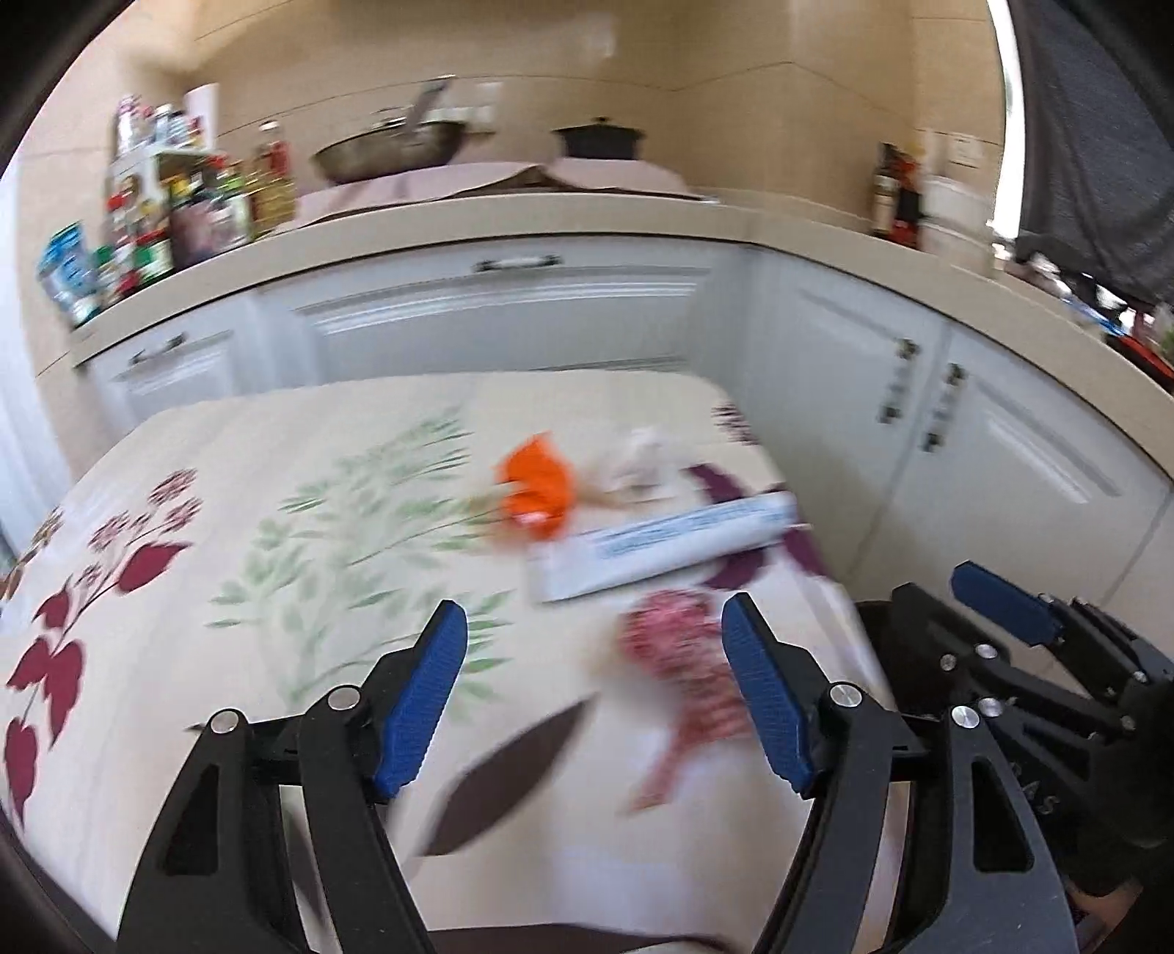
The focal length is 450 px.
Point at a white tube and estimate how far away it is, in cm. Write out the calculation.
Location: (661, 547)
Edges: (533, 577), (796, 507)
Span in pixels = √((796 - 533)² + (577 - 507)²) = 272 px
Actual span ≈ 14.2 cm
Depth = focal length × actual span / span in pixels = 450 × 14.2 / 272 = 23.5 cm
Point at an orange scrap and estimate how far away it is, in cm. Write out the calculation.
Location: (535, 489)
Edges: (510, 454), (564, 530)
Span in pixels = √((564 - 510)² + (530 - 454)²) = 93 px
Actual span ≈ 5.2 cm
Depth = focal length × actual span / span in pixels = 450 × 5.2 / 93 = 25.2 cm
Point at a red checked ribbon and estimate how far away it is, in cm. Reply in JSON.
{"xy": [683, 661], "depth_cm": 15.8}
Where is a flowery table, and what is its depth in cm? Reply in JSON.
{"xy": [219, 529], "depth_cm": 23.5}
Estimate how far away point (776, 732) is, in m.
0.075
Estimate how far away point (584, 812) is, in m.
0.132
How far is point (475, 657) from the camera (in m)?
0.184
